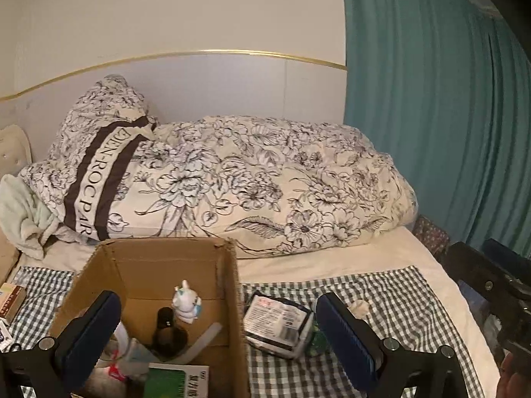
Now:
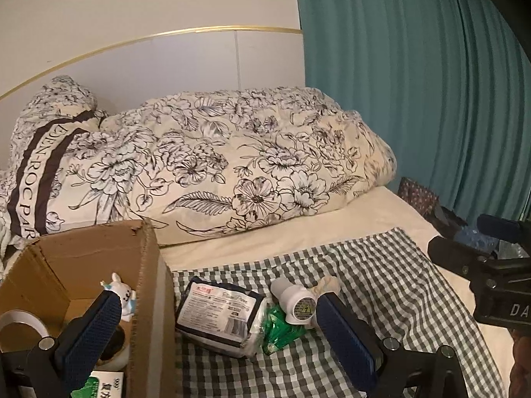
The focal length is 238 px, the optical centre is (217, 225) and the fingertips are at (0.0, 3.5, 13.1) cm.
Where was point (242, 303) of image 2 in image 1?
[295, 315]
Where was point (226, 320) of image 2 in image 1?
[280, 328]
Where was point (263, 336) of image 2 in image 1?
[307, 342]
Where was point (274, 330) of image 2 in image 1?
[316, 339]
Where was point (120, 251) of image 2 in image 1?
[196, 262]
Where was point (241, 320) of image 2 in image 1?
[294, 328]
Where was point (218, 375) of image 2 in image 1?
[269, 372]
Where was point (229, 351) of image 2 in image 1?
[280, 353]
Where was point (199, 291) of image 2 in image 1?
[260, 302]
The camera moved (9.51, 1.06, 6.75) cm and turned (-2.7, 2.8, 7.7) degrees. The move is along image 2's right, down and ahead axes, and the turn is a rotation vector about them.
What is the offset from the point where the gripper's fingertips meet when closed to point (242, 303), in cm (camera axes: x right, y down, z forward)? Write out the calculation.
In image 1: (295, 315)
Lens distortion: too large to triangulate
Depth by eye ~ 30.4 cm
Right of the camera ~ 3.3 cm
Down from the camera ~ 10.4 cm
Offset = (right, down, depth) - fingertips = (3.3, 10.4, 30.4) - (0.0, 3.5, 13.1) = (3.3, 6.9, 17.3) cm
Would the fingertips close on that exact spot? no
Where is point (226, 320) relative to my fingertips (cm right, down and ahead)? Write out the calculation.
In image 1: (280, 328)
Lens distortion: too large to triangulate
Depth by eye ~ 30.0 cm
Right of the camera ~ 1.1 cm
Down from the camera ~ 12.7 cm
Offset = (right, down, depth) - fingertips = (1.1, 12.7, 30.0) - (0.0, 3.5, 13.1) = (1.1, 9.2, 16.9) cm
Would the fingertips close on that exact spot? no
